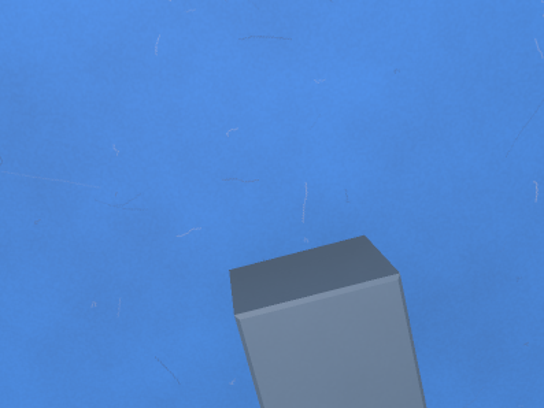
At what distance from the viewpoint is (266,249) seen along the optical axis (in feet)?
0.418

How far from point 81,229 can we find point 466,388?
0.103 metres

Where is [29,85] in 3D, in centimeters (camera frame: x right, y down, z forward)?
(-5.2, -2.6, 11.2)

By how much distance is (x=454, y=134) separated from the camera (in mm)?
126

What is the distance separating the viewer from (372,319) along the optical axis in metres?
0.106

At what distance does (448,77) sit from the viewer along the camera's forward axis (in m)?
0.122

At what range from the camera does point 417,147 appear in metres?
0.125

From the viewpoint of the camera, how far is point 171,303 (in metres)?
0.128

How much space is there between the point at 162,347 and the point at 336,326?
4.8 centimetres

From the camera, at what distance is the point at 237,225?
0.410ft

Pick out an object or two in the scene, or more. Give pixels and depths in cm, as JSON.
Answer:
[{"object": "block", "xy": [332, 360], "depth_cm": 10.8}]

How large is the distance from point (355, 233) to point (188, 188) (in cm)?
4.0

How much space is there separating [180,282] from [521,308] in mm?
83

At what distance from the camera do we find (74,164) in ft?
0.384

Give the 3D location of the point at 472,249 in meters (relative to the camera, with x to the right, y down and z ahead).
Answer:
(0.047, 0.011, 0.133)
